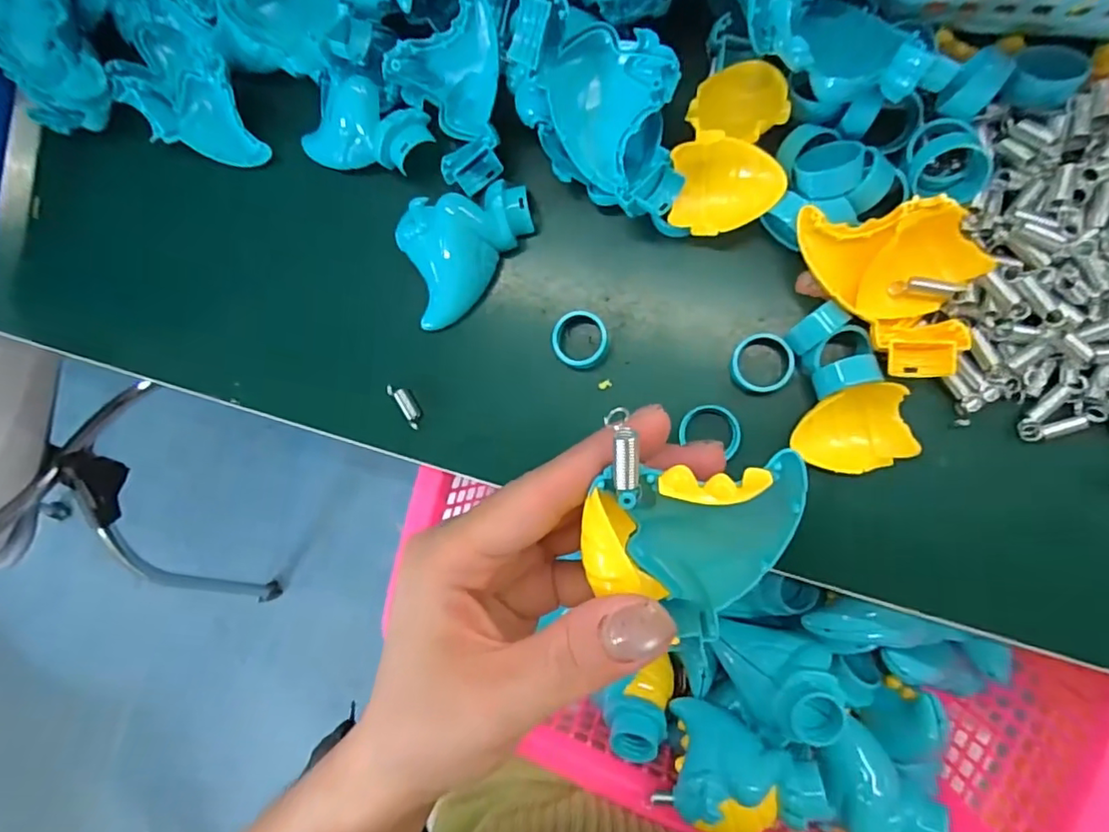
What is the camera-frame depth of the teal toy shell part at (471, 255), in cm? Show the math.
Edges: (398, 247), (532, 215)
Physical size across the line of sight ~ 6.5 cm
Apparent size = sqrt((532 - 398)**2 + (247 - 215)**2) = 138 px
Focal length ~ 590 px
Depth = focal length * physical size / apparent size = 590 * 6.5 / 138 = 27.8 cm
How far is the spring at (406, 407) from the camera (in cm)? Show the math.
Edges: (387, 385), (418, 428)
Physical size across the line of sight ~ 2.6 cm
Apparent size = sqrt((418 - 387)**2 + (428 - 385)**2) = 53 px
Depth = focal length * physical size / apparent size = 590 * 2.6 / 53 = 28.9 cm
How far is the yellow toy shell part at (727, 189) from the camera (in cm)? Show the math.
Edges: (675, 171), (784, 171)
Physical size across the line of sight ~ 4.5 cm
Apparent size = 784 - 675 = 109 px
Depth = focal length * physical size / apparent size = 590 * 4.5 / 109 = 24.4 cm
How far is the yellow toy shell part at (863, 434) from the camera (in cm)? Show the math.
Edges: (790, 447), (904, 420)
Physical size across the line of sight ~ 4.8 cm
Apparent size = sqrt((904 - 790)**2 + (447 - 420)**2) = 117 px
Depth = focal length * physical size / apparent size = 590 * 4.8 / 117 = 24.2 cm
